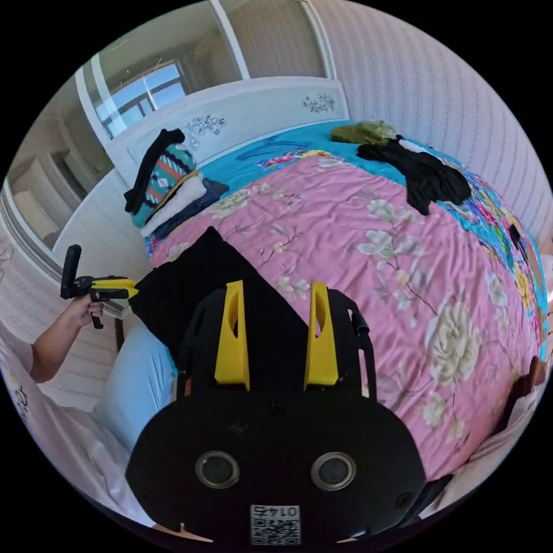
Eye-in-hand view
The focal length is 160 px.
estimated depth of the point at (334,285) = 31 cm
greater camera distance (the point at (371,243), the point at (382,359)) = the point at (371,243)
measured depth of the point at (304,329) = 26 cm
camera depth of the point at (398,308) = 26 cm
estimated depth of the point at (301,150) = 69 cm
